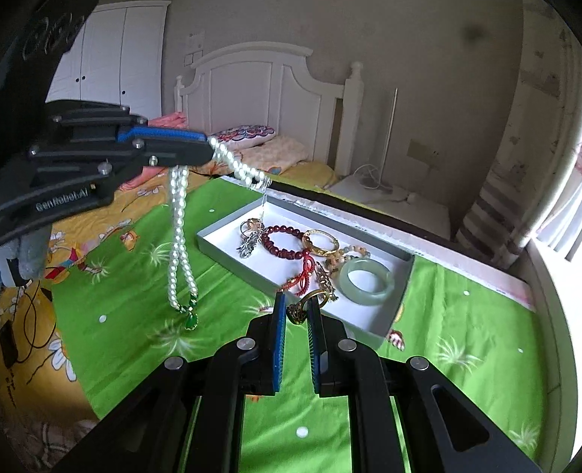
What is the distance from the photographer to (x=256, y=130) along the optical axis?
106.0 centimetres

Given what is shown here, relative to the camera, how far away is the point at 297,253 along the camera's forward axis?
1.123 ft

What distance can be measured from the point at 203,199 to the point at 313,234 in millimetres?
256

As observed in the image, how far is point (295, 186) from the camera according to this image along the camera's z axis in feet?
1.87

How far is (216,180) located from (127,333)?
441mm

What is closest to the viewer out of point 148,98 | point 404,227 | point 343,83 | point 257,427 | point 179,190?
point 179,190

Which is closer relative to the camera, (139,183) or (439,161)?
(439,161)

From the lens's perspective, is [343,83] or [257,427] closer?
[257,427]

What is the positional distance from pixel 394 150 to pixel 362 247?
2.684 ft

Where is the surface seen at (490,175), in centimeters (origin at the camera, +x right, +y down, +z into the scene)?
(69.6, -22.2, 56.5)

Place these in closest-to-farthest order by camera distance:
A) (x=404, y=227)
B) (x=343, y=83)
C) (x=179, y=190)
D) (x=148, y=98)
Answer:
(x=179, y=190), (x=404, y=227), (x=343, y=83), (x=148, y=98)

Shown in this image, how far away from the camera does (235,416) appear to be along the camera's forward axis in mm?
49

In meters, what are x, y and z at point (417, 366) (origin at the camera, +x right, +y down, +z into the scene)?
(0.042, 0.044, 0.061)

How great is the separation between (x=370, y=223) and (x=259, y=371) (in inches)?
16.66

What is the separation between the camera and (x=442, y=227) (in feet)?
2.48

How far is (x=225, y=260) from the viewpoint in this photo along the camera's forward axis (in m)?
0.31

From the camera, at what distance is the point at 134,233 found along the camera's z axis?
1.205ft

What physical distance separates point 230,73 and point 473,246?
160.6 cm

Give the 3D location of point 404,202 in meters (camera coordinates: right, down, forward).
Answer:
(0.471, -0.145, 0.879)

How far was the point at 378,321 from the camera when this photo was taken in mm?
258

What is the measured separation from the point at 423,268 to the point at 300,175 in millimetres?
770

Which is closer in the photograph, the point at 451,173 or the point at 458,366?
the point at 458,366

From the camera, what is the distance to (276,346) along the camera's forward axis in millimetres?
81
